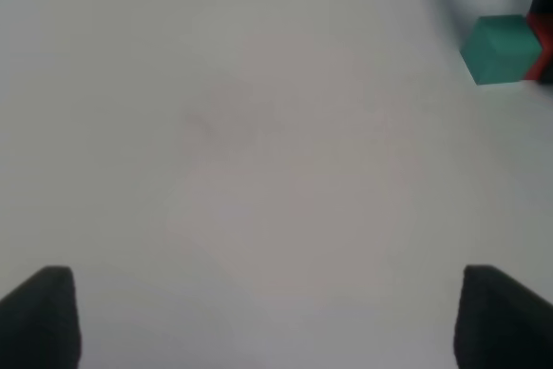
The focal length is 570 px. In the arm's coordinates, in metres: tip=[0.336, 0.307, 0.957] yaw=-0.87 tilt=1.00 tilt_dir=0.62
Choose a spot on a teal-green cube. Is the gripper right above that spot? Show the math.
Teal-green cube: at (503, 48)
Spot straight below the gripper: below the picture
Offset right in the picture ≈ 0.216 m
Offset up in the picture ≈ 0.269 m
Picture right, in the arm's axes = (cos(yaw), sin(yaw)) = (cos(-0.87), sin(-0.87)) = (0.645, -0.764)
Picture up, in the arm's axes = (-sin(yaw), cos(yaw)) = (0.764, 0.645)
Move = offset right * picture right + offset up * picture up = 0.216 * (0.645, -0.764) + 0.269 * (0.764, 0.645) = (0.345, 0.008) m
Goal = tip + move = (0.336, 0.307) + (0.345, 0.008) = (0.681, 0.315) m
Length of the move = sqrt(0.345^2 + 0.008^2) = 0.345 m
Lined up (within 0.02 m)? 0.345 >= 0.02, so no
